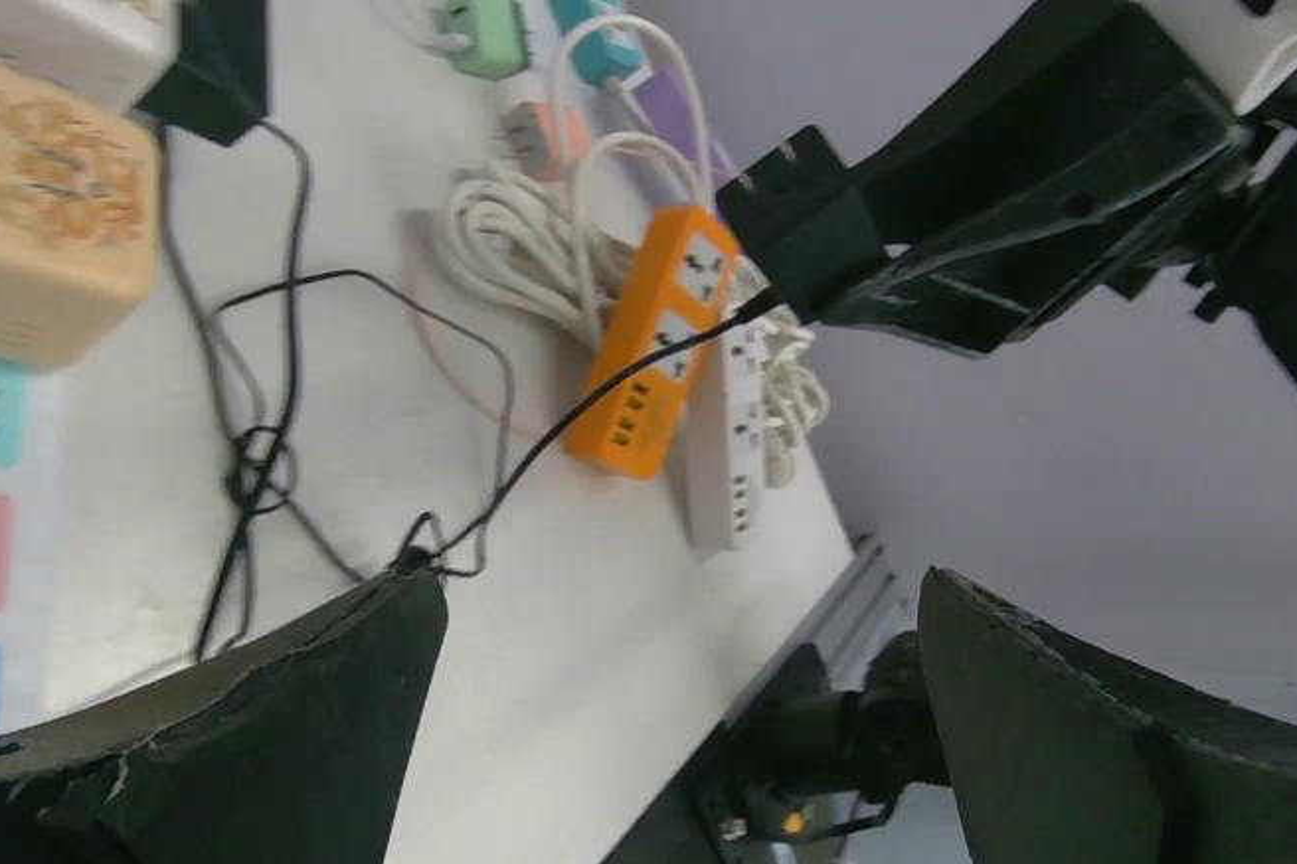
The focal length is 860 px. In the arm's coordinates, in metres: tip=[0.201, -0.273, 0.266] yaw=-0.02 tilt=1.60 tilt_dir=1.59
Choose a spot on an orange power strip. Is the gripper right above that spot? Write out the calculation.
Orange power strip: at (653, 346)
Spot straight below the gripper: (65, 846)
Gap right in the image ≈ 0.136 m
Gap up in the image ≈ 0.294 m
Image right, in the arm's axes = (cos(yaw), sin(yaw)) = (cos(-0.02), sin(-0.02)) = (1.000, -0.020)
Image up, in the arm's axes = (-sin(yaw), cos(yaw)) = (0.020, 1.000)
Move = gap right × image right + gap up × image up = 0.136 × (1.000, -0.020) + 0.294 × (0.020, 1.000) = (0.142, 0.291) m
New position = tip + move = (0.201, -0.273) + (0.142, 0.291) = (0.343, 0.018) m
Distance to move = √(0.142² + 0.291²) = 0.324 m
Lined up (within 0.02 m)? 0.324 ≥ 0.02, so no
